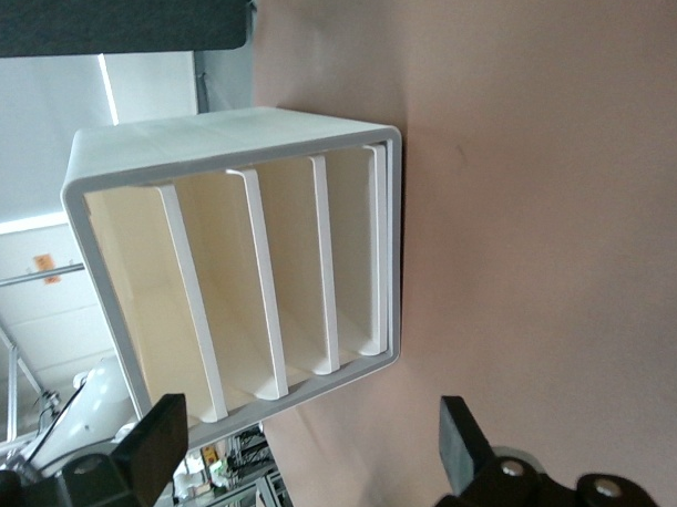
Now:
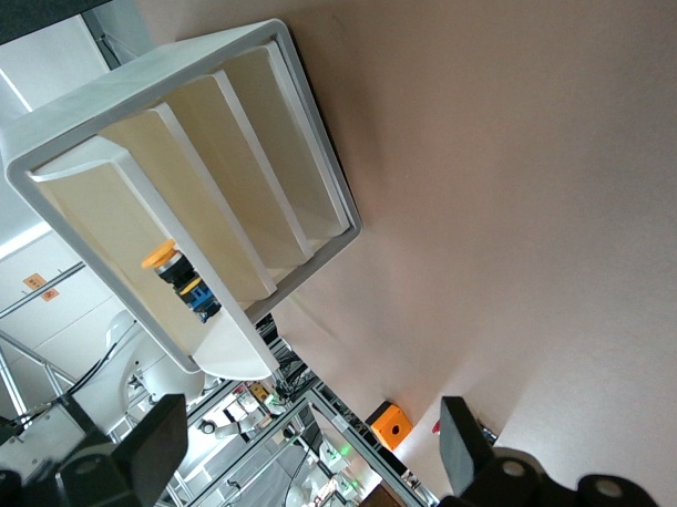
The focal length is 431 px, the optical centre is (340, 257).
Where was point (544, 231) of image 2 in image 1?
[636, 467]
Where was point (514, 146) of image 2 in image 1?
[632, 359]
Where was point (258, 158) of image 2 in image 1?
[323, 253]
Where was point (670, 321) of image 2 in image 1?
out of view
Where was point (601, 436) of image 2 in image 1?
out of view
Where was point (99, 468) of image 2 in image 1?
on the gripper
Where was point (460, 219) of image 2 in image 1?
[524, 402]
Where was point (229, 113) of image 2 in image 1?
[312, 199]
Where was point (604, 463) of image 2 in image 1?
out of view
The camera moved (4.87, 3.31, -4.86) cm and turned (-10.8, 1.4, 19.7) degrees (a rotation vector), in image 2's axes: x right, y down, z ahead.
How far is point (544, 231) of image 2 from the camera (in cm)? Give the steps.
Same point in image 1: (636, 467)
Lens distortion: small
Without the rotation = (636, 467) rotated by (10.8, -1.4, -19.7) degrees = (644, 273)
Parallax in x = 644 - 544 = 100 px
Pixels from centre = 644 - 340 = 304 px
Depth = (focal length · move right - pixels from centre · move ahead) / parallax = (431 · 4.87 - 304 · (-4.86)) / 100 = (2098.97 - (-1477.44)) / 100 = 3576.41 / 100 = 35.8 cm
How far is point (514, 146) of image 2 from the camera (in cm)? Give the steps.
Same point in image 1: (632, 359)
Lens distortion: small
Without the rotation = (632, 359) rotated by (10.8, -1.4, -19.7) degrees = (619, 177)
Parallax in x = 619 - 514 = 105 px
Pixels from centre = 619 - 340 = 279 px
Depth = (focal length · move right - pixels from centre · move ahead) / parallax = (431 · 4.87 - 279 · (-4.86)) / 105 = (2098.97 - (-1355.94)) / 105 = 3454.91 / 105 = 32.9 cm
